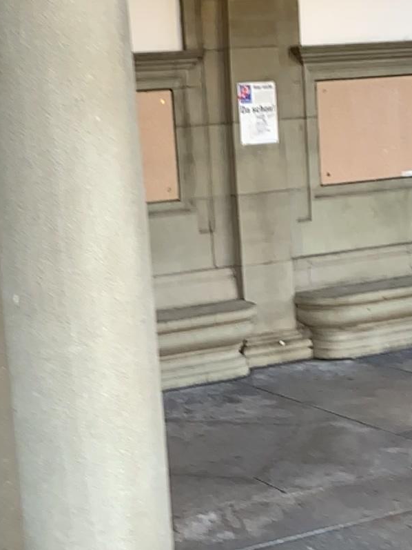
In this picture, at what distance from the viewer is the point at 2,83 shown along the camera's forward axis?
8.83ft

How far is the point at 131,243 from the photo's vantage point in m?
2.82

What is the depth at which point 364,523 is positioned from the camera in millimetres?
4547

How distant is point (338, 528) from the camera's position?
4.51 m

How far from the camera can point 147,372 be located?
2.91 m

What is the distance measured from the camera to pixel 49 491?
2.80 m

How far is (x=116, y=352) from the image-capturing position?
2804 millimetres
